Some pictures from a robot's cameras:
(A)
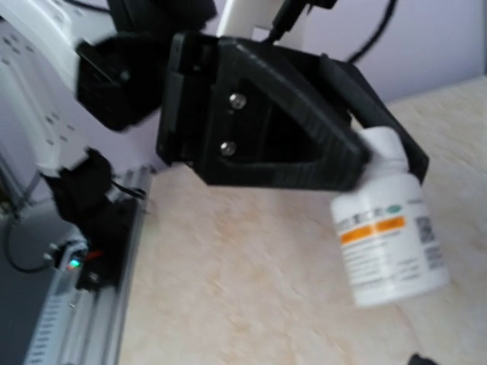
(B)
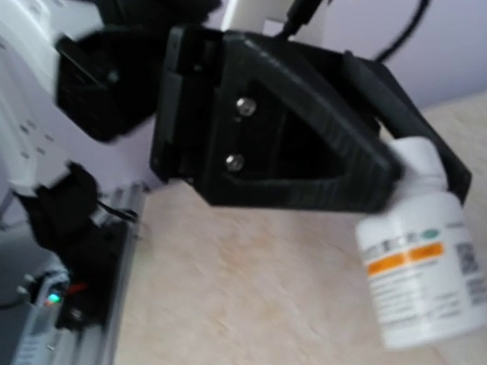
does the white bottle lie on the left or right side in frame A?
right
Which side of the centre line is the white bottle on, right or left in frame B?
right
